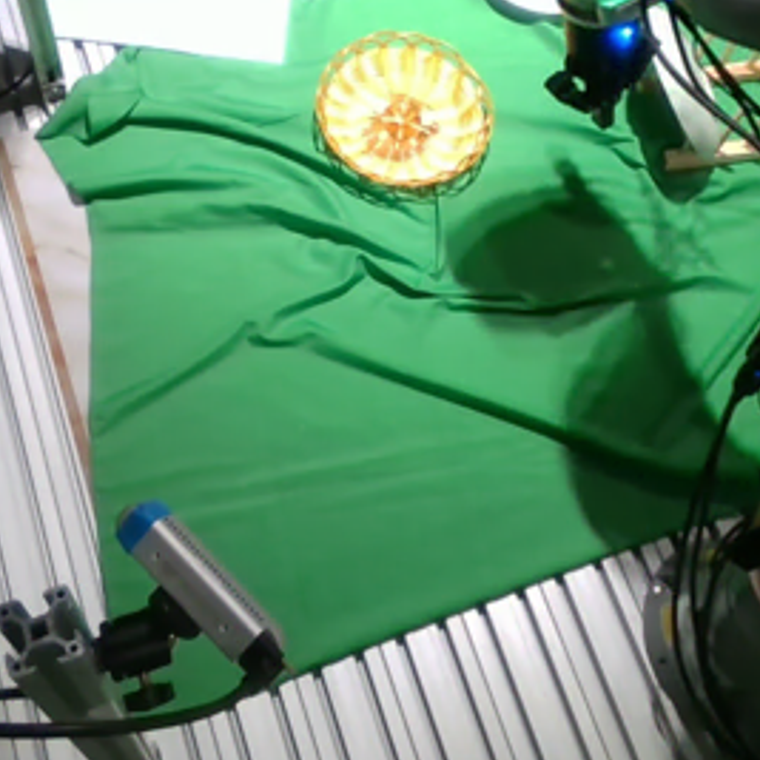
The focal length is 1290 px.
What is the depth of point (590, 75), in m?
1.259
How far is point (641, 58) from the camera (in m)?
1.292
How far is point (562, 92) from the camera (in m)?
1.253
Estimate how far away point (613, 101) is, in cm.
131.7
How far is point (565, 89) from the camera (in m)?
1.253
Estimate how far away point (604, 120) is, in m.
1.323
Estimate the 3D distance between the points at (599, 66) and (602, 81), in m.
0.019
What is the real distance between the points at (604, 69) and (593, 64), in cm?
1.2
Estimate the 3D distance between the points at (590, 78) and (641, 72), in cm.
6.5
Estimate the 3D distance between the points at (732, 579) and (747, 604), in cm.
2.5
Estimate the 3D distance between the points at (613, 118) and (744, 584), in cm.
52.8
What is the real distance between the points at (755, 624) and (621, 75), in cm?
54.6
